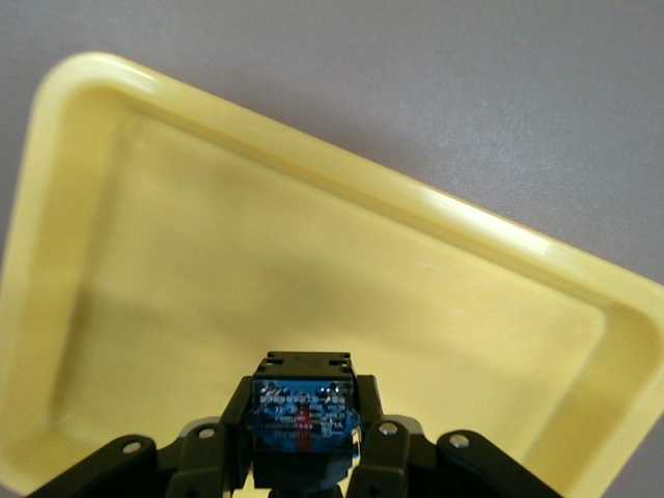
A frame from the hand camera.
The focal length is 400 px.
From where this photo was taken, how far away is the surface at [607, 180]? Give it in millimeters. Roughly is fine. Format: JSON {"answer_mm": 193}
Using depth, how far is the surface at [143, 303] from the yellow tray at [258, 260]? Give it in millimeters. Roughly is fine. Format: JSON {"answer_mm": 77}
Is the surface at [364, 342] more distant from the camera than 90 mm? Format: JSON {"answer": true}
